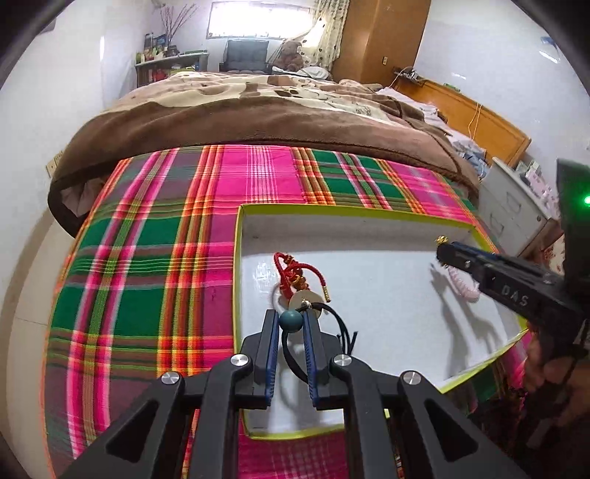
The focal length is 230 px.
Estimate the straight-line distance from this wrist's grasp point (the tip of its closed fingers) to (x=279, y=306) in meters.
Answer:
0.02

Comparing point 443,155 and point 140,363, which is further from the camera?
point 443,155

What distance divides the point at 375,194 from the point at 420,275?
0.409 feet

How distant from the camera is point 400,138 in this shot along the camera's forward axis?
0.67 meters

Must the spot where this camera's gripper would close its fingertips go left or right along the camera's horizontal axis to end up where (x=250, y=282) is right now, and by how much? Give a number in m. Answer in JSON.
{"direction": "left", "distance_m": 0.030}

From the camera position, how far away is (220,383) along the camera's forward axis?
0.201 ft

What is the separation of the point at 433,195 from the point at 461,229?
11.6cm

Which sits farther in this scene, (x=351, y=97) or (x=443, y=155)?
(x=351, y=97)

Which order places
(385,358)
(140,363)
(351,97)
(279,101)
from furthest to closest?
(351,97)
(279,101)
(385,358)
(140,363)

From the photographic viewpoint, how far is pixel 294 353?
13.1 cm

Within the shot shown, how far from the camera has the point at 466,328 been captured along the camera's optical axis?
0.16 meters

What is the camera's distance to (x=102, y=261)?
141 millimetres

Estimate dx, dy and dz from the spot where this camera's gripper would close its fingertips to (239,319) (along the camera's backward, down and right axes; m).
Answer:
(0.007, 0.001, -0.030)

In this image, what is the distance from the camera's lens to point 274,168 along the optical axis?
26.4 centimetres

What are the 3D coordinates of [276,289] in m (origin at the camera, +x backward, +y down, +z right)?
(-0.158, 0.022, -0.012)

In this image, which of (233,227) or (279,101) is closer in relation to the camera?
(233,227)

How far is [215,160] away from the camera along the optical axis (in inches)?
10.25

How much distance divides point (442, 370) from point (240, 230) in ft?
0.62

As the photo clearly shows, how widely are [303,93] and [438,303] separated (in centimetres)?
100.3

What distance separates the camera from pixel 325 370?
71 mm

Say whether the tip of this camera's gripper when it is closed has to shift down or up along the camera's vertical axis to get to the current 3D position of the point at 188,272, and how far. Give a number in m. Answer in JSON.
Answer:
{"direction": "up", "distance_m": 0.024}

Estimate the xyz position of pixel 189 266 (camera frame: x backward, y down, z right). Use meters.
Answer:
(-0.159, 0.007, -0.077)

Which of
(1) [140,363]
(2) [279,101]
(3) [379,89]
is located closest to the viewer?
(1) [140,363]

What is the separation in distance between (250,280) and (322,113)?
751 millimetres

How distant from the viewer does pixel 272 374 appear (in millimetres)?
73

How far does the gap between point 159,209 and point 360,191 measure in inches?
9.06

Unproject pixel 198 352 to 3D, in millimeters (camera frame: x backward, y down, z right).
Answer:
(-121, 58, -58)
